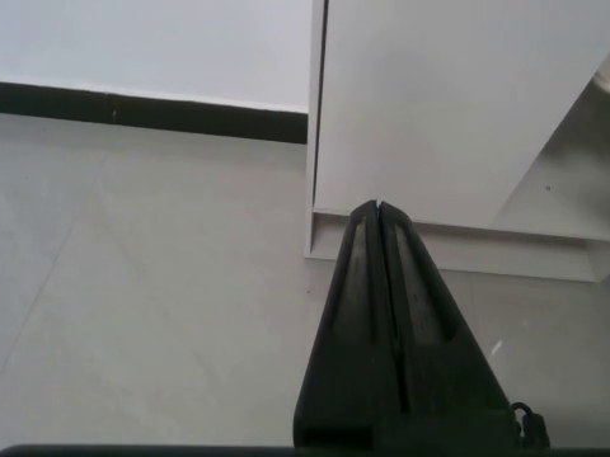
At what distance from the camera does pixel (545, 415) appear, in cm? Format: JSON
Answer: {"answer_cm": 47.1}
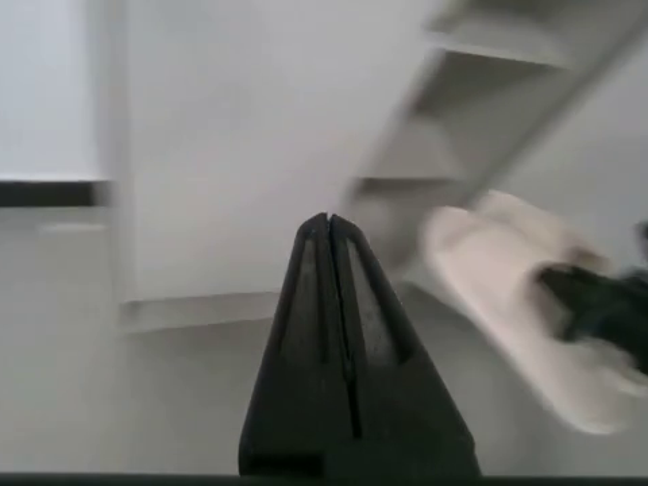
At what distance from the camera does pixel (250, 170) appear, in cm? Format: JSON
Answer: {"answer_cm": 30.6}
